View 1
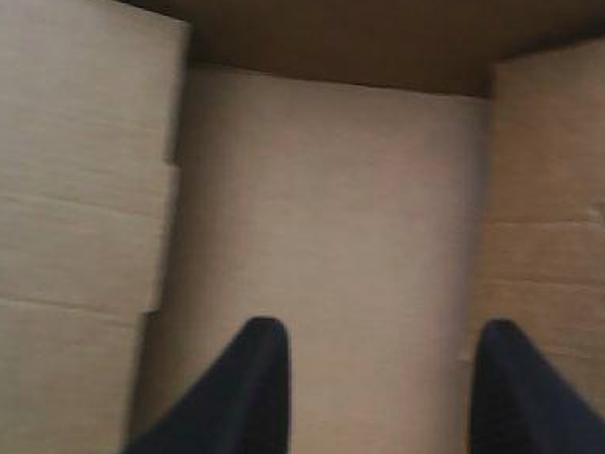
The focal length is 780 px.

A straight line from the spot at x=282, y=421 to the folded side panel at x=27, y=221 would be 21.1 centimeters long.
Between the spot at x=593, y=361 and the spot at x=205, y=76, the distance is 23.0 centimeters.
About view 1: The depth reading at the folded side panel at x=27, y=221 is 30.1 centimeters.
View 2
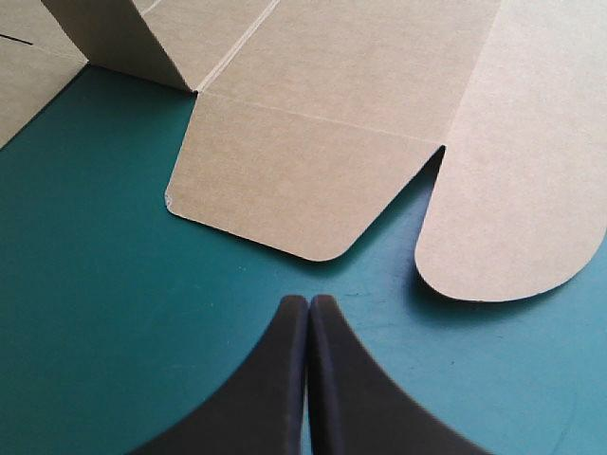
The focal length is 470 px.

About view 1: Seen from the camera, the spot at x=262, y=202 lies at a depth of 36.9 centimeters.
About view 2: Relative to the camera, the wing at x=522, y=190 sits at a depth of 27.3 centimeters.
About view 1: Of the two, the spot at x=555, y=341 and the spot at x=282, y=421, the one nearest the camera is the spot at x=282, y=421.
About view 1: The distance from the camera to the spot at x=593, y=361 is 25.6 centimeters.
